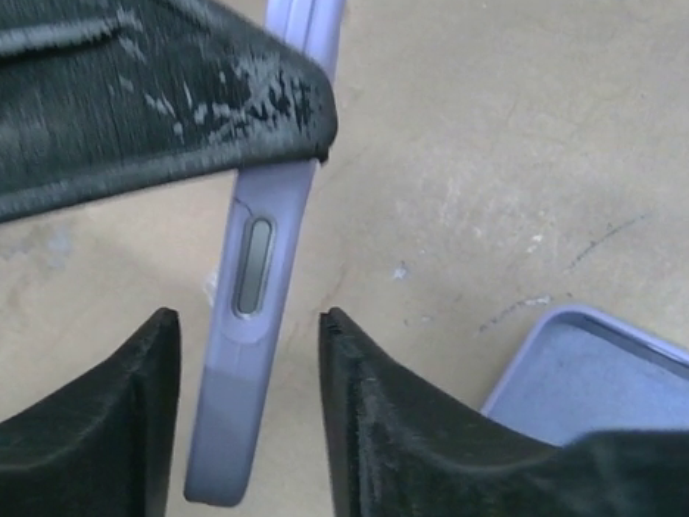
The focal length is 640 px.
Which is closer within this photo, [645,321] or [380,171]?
[645,321]

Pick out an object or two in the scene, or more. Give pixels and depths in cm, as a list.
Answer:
- empty lilac shell [638, 386]: 22.3 cm

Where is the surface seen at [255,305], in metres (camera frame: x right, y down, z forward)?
(-0.015, 0.008, 0.108)

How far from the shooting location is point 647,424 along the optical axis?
218mm

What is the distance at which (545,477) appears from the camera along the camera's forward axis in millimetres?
44

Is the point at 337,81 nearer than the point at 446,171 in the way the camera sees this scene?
No

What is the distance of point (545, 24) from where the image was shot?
0.288 m

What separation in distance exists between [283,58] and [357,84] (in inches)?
8.75

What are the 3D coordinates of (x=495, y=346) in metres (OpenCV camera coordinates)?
(0.054, 0.032, 0.245)

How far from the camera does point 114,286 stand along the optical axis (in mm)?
312

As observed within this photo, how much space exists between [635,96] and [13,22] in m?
0.241

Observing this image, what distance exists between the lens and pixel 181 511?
0.258 m

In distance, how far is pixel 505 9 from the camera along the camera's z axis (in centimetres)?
29.8

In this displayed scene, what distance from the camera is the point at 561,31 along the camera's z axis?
28.5 centimetres

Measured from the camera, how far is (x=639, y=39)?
272mm

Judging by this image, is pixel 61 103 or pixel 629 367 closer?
pixel 61 103

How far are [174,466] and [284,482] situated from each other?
0.051 m

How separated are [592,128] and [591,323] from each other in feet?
0.262
